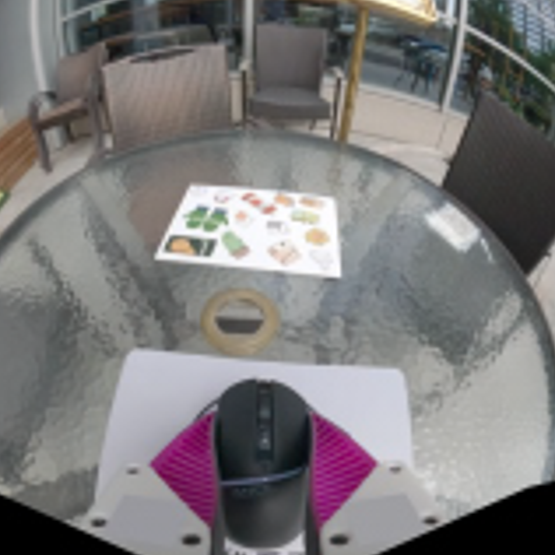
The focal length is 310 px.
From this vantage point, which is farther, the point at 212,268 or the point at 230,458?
the point at 212,268

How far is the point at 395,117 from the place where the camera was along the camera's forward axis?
2.396 m

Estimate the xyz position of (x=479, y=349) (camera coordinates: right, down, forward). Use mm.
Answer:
(237, 78, 293)

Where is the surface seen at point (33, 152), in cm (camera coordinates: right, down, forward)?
(-236.4, -130.1, 209.7)

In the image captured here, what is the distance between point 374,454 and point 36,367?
347 mm

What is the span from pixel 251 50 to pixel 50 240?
2.358 metres

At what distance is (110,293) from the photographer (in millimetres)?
311

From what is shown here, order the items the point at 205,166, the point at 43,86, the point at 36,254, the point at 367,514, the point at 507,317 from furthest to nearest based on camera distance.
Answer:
the point at 43,86 > the point at 205,166 > the point at 36,254 > the point at 507,317 > the point at 367,514

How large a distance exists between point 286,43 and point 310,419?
2408 millimetres

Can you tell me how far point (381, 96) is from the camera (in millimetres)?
2267

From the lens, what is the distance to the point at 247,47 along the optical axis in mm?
1913

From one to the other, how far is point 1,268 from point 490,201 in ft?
4.332

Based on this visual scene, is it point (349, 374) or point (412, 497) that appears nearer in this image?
point (412, 497)

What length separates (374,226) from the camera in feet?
1.338

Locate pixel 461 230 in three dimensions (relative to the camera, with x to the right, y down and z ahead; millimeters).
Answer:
(300, -81, 430)

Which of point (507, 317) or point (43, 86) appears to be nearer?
point (507, 317)

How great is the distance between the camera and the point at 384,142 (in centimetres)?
251.9

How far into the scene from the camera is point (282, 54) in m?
1.814

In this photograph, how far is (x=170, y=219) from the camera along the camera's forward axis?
0.392 meters

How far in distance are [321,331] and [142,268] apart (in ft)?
0.704

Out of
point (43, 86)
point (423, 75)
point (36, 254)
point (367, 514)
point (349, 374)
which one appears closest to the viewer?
point (367, 514)

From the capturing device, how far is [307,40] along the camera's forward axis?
172.5 cm

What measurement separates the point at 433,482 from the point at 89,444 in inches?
12.25
